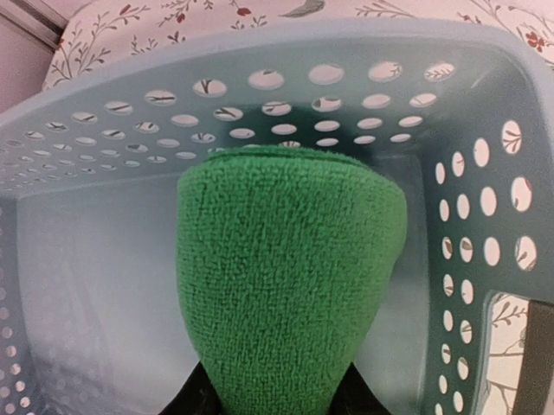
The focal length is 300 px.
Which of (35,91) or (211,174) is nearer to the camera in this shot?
(211,174)

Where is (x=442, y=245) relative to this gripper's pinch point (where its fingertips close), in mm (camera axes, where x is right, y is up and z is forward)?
(67, 35, 11)

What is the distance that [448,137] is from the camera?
9.3 cm

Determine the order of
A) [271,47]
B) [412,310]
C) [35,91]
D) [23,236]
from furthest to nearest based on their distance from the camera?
[35,91] → [23,236] → [412,310] → [271,47]

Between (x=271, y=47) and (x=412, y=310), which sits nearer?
(x=271, y=47)

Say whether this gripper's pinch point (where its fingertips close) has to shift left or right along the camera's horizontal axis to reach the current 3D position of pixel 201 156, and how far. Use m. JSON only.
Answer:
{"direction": "left", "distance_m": 0.031}

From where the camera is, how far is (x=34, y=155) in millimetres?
102

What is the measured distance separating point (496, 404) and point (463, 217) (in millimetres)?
122

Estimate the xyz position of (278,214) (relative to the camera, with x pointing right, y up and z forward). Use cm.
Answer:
(0.1, -0.2, 5.8)

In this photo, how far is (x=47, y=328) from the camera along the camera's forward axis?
6.06 inches

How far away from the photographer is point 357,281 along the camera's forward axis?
6.2 cm

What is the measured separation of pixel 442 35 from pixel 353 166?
3.6 centimetres

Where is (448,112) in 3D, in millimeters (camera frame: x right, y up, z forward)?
(56, 29, 81)

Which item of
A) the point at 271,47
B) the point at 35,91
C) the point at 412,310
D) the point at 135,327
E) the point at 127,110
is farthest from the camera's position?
the point at 35,91

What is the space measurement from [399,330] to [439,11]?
178 mm

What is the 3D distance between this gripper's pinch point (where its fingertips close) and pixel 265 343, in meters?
0.04

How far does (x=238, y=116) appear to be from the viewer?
0.09 meters

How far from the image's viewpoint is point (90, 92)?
0.215 feet

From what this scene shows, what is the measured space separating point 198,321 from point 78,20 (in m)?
0.27

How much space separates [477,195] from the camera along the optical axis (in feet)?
0.26

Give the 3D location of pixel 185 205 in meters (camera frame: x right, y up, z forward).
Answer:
(-0.020, 0.000, 0.063)

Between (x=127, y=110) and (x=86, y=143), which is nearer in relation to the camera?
(x=127, y=110)

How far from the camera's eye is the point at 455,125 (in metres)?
0.09

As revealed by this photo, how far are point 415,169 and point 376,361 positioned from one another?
9.2cm

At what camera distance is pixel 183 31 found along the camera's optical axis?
0.521ft

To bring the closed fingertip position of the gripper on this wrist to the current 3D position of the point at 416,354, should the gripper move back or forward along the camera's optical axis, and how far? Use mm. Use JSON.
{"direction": "forward", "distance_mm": 23}

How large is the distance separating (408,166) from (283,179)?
0.09 metres
